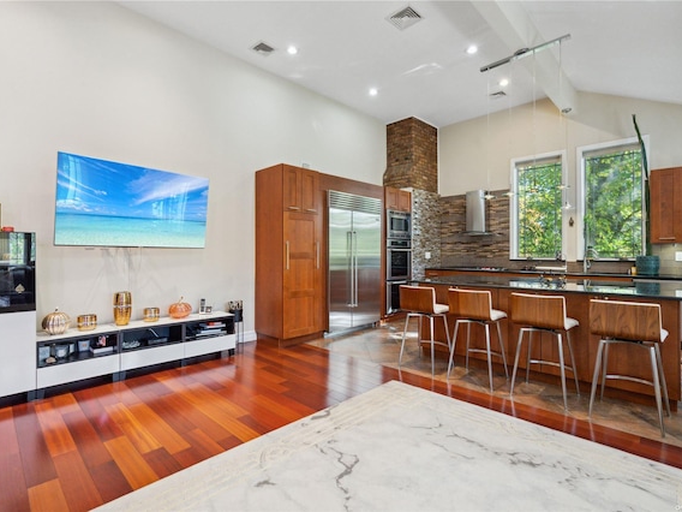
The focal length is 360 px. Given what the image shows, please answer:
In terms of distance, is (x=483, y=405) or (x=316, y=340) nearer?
(x=483, y=405)

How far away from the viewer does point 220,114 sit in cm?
460

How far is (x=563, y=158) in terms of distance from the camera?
602cm

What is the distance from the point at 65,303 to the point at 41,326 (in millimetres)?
270

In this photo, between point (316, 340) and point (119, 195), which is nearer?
point (119, 195)

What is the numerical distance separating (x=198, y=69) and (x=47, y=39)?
150 cm

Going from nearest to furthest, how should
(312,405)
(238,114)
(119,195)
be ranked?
1. (312,405)
2. (119,195)
3. (238,114)

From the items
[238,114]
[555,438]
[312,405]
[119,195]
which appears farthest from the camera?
[238,114]

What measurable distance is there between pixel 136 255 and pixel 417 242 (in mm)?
4800

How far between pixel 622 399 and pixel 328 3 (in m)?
4.59

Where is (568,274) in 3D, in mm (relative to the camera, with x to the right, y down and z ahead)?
(3380, 276, 5370)

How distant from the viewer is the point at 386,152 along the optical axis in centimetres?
730

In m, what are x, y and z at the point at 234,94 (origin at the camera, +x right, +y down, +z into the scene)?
(-1.43, -2.17, 4.75)

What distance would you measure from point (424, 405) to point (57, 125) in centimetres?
419

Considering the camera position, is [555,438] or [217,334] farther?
[217,334]

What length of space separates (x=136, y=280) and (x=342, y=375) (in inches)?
97.2

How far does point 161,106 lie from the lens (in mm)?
4054

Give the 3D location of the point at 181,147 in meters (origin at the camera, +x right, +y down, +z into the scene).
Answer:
(-1.92, -1.31, 4.24)

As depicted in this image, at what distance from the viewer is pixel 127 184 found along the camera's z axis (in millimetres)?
3504

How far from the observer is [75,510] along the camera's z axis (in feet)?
5.41

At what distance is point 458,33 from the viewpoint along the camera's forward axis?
14.0ft

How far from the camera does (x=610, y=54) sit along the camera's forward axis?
14.1 feet

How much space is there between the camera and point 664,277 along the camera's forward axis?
15.5ft
